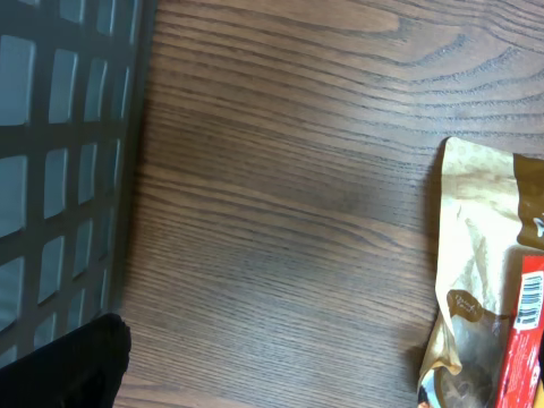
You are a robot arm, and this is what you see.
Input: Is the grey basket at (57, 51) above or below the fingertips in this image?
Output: above
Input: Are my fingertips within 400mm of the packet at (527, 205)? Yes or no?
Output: yes
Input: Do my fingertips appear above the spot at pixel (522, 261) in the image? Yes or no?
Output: no
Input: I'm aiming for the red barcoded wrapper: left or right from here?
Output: right
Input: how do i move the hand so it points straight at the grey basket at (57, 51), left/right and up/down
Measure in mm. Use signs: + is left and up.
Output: 103, 64
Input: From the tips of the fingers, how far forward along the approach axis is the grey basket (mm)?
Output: 81
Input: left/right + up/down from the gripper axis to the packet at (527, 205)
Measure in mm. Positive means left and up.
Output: -116, -21
